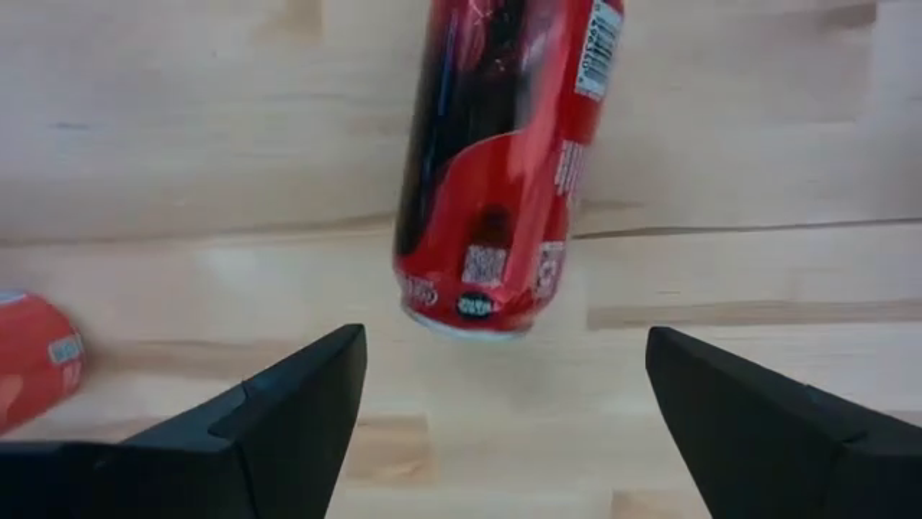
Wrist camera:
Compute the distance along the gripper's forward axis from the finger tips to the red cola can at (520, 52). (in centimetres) Around 5.1 centimetres.
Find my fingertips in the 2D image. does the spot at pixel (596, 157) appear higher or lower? Higher.
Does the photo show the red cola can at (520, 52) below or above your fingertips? Above.
